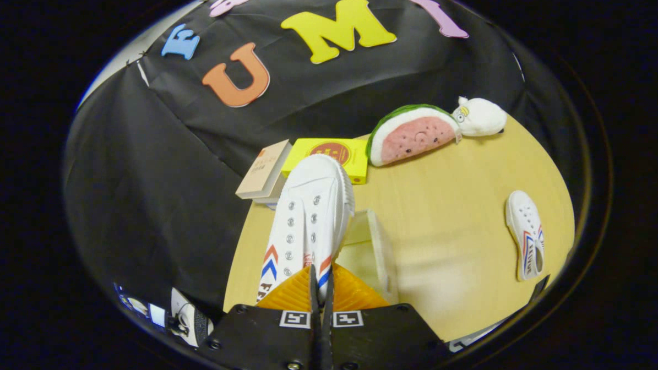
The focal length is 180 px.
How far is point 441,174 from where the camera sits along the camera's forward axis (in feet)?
1.369

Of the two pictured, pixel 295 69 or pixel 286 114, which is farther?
pixel 286 114

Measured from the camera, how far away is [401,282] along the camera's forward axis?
11.39 inches

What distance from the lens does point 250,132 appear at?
78.6 cm

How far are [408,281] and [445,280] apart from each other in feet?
0.263

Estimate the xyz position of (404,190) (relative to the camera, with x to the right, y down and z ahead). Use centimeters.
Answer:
(20.2, 1.7, 44.3)

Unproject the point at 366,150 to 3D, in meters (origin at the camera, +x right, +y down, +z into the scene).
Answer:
(0.116, -0.124, 0.533)

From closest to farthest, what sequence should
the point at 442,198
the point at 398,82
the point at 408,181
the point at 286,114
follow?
the point at 442,198, the point at 408,181, the point at 398,82, the point at 286,114

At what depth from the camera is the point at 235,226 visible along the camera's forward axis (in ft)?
3.111

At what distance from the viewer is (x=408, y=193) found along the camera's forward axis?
432 mm

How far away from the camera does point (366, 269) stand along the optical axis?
0.333m

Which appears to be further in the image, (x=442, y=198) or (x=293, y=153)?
(x=293, y=153)

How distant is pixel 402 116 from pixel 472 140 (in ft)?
0.902

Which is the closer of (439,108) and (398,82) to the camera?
(439,108)

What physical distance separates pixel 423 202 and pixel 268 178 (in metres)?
0.466

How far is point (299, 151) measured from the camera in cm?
58.8

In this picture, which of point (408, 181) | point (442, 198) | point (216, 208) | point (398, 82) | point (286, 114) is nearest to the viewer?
point (442, 198)

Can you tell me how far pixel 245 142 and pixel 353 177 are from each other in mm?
640

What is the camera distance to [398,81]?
0.545m

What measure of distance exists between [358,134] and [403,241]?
58.6 cm

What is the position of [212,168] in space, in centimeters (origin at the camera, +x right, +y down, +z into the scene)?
(-67.1, -11.2, 85.8)

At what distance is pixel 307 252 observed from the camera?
0.138m

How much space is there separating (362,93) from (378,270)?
2.274 ft
